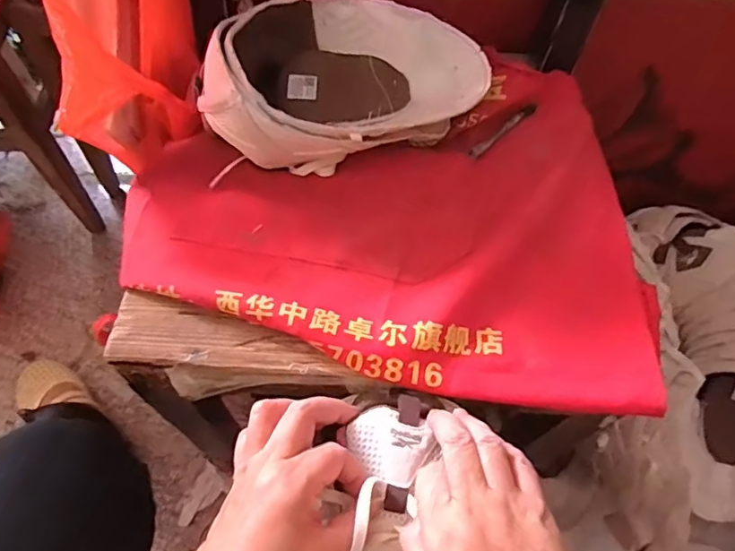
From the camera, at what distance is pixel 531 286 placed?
445 mm

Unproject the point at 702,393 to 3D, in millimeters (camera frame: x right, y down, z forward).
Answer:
(440, 157, 736)

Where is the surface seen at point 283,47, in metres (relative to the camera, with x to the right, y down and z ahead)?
(-0.077, -0.206, 0.484)

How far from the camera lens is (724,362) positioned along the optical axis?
661 millimetres

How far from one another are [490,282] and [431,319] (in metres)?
0.063

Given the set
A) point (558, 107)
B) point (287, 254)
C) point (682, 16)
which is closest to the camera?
point (287, 254)

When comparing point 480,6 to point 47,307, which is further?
point 47,307

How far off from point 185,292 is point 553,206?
12.63 inches

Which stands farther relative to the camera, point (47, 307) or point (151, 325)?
point (47, 307)

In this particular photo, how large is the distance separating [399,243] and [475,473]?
204 millimetres

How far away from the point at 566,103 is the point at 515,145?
8.1 cm

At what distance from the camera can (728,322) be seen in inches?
26.90

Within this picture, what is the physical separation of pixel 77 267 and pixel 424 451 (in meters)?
0.852

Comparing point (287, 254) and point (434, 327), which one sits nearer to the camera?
point (434, 327)

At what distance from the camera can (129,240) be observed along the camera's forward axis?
1.488 ft

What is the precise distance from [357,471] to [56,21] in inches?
15.53

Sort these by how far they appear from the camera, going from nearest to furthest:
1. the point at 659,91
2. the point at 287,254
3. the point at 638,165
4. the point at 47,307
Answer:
the point at 287,254
the point at 659,91
the point at 638,165
the point at 47,307

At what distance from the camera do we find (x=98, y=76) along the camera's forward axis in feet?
1.325

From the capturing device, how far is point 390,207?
477mm

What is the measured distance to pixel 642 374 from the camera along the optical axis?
40.6cm

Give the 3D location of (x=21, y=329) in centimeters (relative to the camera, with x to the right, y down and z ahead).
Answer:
(-63.6, 9.9, 93.8)

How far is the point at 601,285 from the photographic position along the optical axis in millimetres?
442

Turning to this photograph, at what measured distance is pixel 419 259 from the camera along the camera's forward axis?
454 millimetres
